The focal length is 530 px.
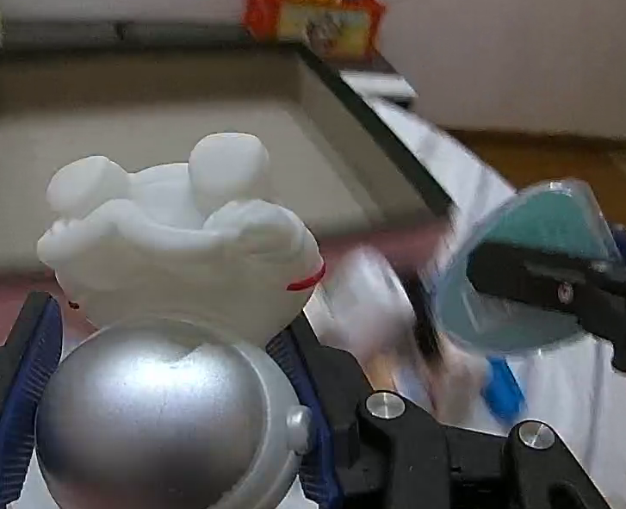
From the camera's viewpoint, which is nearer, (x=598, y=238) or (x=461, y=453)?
(x=461, y=453)

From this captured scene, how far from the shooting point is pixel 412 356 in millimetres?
273

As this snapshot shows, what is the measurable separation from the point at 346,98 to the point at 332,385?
338 mm

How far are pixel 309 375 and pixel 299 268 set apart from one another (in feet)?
0.067

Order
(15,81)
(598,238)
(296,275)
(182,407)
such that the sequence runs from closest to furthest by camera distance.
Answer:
(182,407)
(296,275)
(598,238)
(15,81)

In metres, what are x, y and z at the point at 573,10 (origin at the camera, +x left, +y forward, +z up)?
(-1.090, 1.753, 0.858)

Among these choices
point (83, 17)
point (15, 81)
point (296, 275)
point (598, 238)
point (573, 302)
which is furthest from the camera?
point (83, 17)

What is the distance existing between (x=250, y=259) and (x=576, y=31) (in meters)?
2.231

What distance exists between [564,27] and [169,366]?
7.167 feet

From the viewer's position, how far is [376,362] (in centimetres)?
27.4

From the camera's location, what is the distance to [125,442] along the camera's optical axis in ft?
0.251

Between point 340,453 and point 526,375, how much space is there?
278mm

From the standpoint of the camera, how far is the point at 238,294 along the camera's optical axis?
0.323 feet

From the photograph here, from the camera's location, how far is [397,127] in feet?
1.593

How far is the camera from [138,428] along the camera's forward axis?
7.7cm

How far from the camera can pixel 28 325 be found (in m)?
0.094

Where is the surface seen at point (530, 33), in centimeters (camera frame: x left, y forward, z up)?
(-86.9, 175.8, 75.9)

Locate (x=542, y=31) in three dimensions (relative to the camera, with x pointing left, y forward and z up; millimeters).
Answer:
(-933, 1773, 774)

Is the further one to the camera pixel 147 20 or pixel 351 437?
pixel 147 20

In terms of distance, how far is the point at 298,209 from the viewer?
1.199 feet

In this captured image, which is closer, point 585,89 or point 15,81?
point 15,81

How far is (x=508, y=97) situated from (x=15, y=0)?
69.54 inches

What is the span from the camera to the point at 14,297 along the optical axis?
0.208 meters
